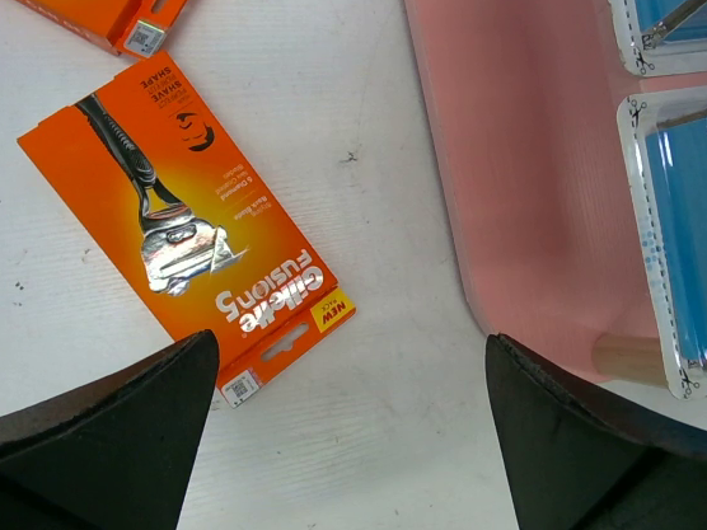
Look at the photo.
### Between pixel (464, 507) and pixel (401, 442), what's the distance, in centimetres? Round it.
7 centimetres

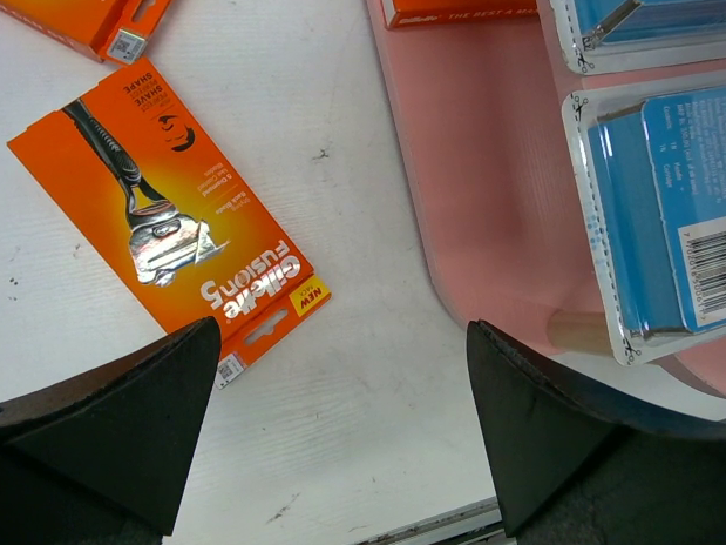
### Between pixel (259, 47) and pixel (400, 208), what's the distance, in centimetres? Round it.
16 centimetres

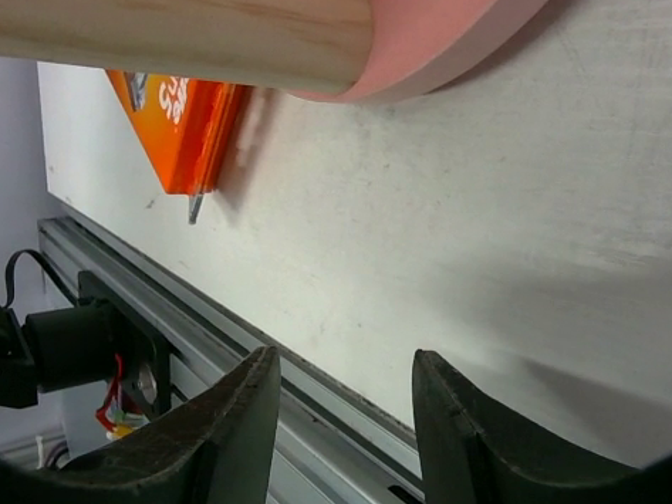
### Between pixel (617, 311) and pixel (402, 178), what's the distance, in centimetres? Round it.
8 centimetres

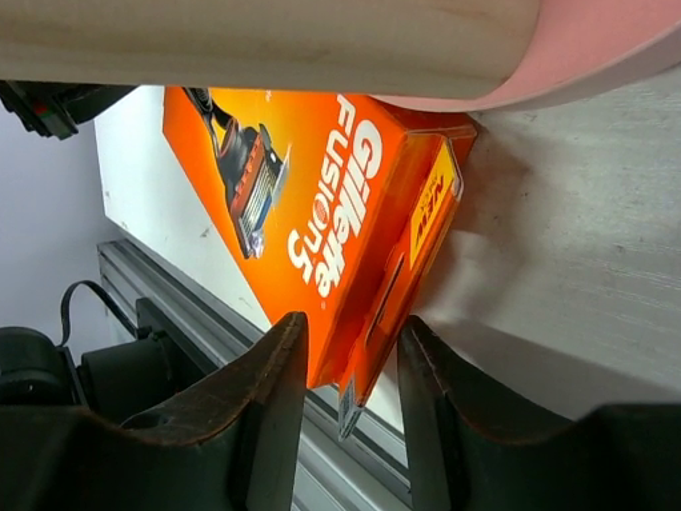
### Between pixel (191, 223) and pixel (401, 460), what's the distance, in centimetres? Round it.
21 centimetres

